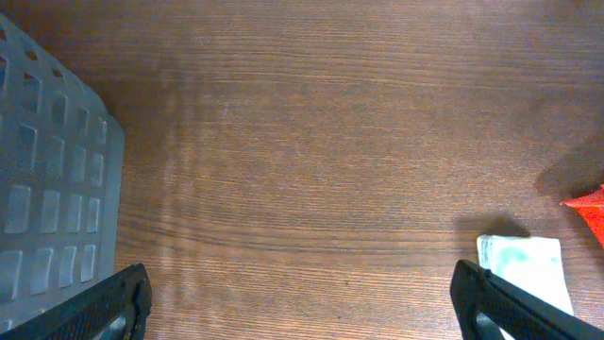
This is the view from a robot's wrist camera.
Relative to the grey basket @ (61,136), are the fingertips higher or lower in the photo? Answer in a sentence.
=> In the photo, the fingertips appear lower than the grey basket @ (61,136).
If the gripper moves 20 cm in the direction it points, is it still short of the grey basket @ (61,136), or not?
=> no
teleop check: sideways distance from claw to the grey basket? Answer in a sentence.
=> Measured left/right from the fingertips, the grey basket sits 17.2 cm left.
